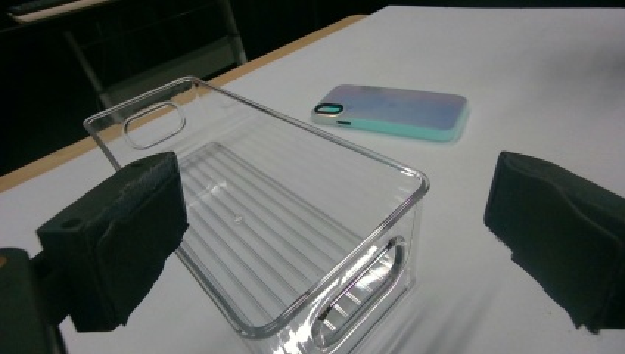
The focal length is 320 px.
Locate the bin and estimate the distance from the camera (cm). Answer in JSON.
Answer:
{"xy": [280, 221], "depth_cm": 23.6}

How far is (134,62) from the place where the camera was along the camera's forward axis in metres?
1.579

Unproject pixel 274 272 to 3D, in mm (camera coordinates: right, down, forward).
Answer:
(-24, 60, 203)

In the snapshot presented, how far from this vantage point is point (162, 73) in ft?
5.383

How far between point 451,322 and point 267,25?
2623mm

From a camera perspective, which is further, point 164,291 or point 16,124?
point 16,124

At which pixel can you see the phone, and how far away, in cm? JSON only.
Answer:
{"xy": [394, 111], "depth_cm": 32.4}

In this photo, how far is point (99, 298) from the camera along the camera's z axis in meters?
0.059

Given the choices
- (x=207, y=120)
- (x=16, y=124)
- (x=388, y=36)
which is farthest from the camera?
(x=16, y=124)

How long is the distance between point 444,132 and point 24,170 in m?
0.505

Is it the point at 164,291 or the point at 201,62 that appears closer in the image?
the point at 164,291

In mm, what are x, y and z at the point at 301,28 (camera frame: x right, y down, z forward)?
(-93, -1243, 2667)

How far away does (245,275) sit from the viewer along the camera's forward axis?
204 mm

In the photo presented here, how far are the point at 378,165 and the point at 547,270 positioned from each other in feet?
0.363

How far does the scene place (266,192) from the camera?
0.869ft

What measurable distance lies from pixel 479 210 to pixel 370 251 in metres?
0.129

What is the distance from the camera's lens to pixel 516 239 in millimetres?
77

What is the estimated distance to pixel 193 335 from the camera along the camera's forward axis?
0.178 metres

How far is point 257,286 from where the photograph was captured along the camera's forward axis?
196 millimetres
